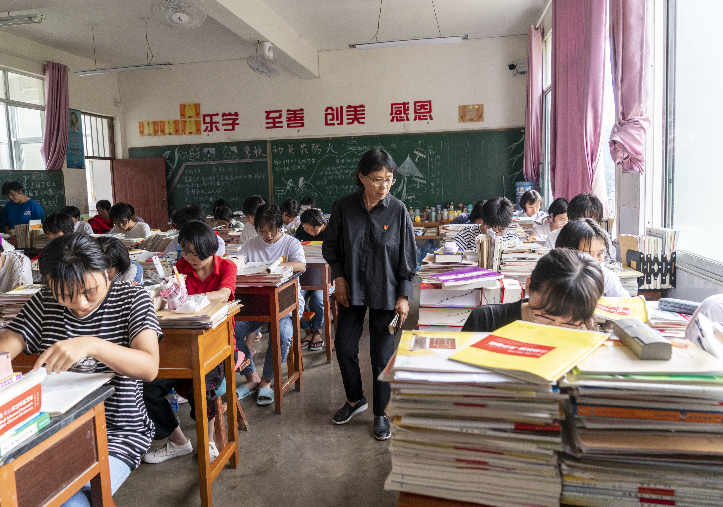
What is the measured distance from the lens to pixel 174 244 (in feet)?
13.6

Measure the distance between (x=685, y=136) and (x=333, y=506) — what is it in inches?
106

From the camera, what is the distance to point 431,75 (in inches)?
289

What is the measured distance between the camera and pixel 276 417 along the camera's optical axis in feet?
8.52

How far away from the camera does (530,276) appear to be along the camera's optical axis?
5.54ft

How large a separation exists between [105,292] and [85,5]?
18.2ft

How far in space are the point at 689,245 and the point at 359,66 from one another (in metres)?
5.93

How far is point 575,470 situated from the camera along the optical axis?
0.74m

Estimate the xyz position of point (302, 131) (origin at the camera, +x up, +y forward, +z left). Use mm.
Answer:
(1976, 7793, 947)

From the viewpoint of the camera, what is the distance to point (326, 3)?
5730 mm

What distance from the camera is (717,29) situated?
2320mm

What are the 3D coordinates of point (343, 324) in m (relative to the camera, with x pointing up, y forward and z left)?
(-0.35, 2.37, 0.09)

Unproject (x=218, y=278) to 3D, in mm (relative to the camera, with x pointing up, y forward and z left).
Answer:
(-125, 2371, 705)

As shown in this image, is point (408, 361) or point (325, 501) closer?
point (408, 361)

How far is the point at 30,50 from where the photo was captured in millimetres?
6656

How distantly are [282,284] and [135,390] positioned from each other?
1254mm

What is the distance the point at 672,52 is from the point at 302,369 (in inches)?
118

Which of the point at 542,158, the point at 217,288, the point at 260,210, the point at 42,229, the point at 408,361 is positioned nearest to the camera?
the point at 408,361

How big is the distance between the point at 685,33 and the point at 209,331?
118 inches

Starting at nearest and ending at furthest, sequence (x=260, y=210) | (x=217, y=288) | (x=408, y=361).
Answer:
(x=408, y=361), (x=217, y=288), (x=260, y=210)

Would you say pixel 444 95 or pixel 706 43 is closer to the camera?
pixel 706 43

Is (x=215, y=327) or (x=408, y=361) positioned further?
(x=215, y=327)

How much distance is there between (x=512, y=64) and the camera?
23.3 ft
